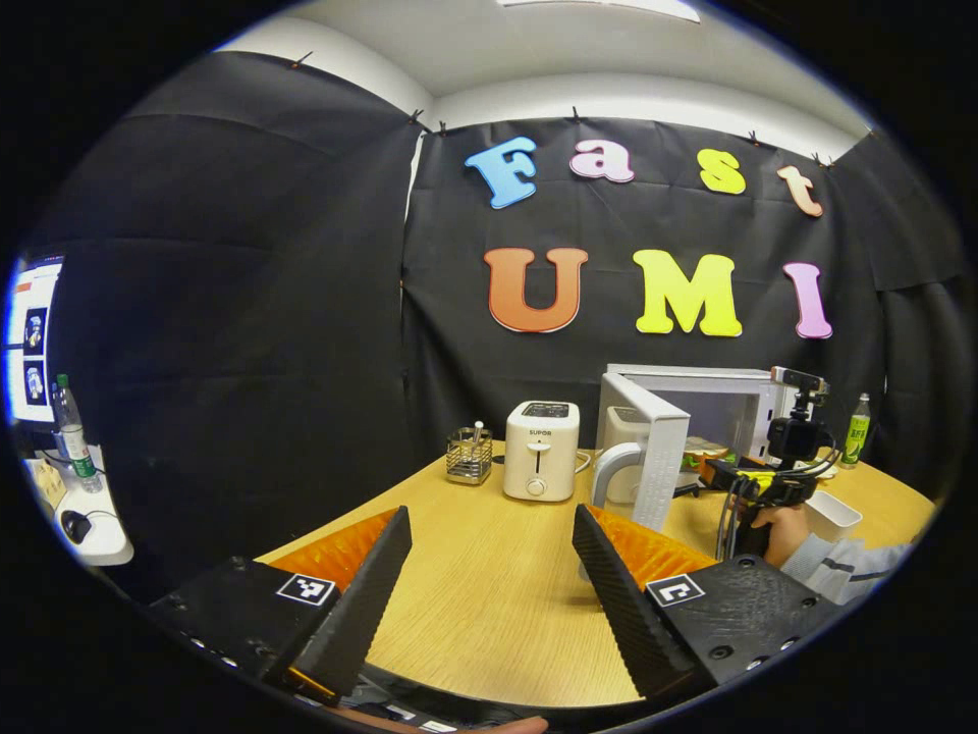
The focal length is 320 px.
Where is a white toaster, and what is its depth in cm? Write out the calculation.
Location: (544, 421)
Edges: (505, 448), (575, 453)
Apparent span = sqrt((575 - 505)^2 + (453 - 448)^2) = 70 px
Real span ≈ 11.5 cm
Depth = focal length * real span / apparent span = 320 * 11.5 / 70 = 52.6 cm
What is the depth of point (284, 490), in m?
0.715
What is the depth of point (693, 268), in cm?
85.1
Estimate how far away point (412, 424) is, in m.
1.070
